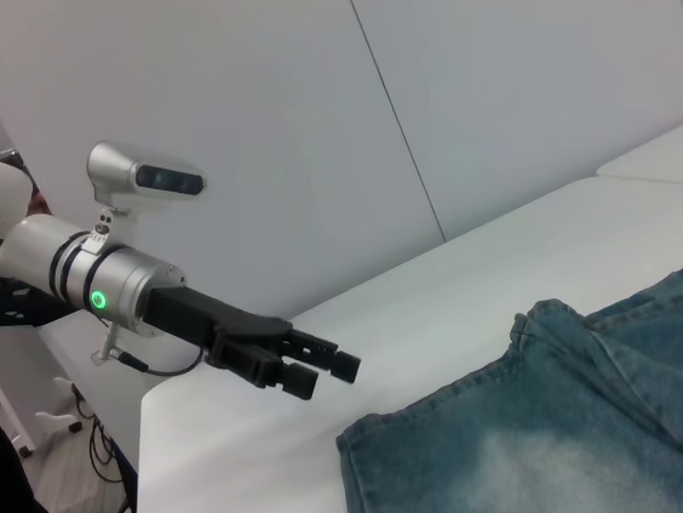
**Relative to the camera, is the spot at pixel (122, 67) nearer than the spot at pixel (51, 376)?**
Yes

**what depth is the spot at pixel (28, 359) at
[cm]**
292.4

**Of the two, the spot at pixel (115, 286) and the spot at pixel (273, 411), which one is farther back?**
spot at pixel (273, 411)

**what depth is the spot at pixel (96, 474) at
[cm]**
250.3

